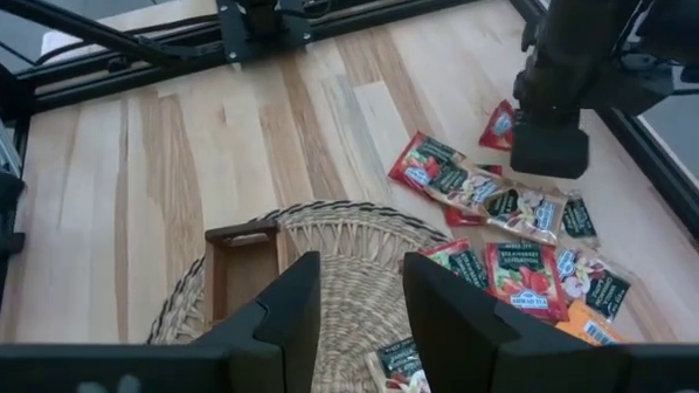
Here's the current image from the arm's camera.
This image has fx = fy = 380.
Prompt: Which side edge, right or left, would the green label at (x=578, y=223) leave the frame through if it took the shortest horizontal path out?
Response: right

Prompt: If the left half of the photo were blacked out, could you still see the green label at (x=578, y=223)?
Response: yes

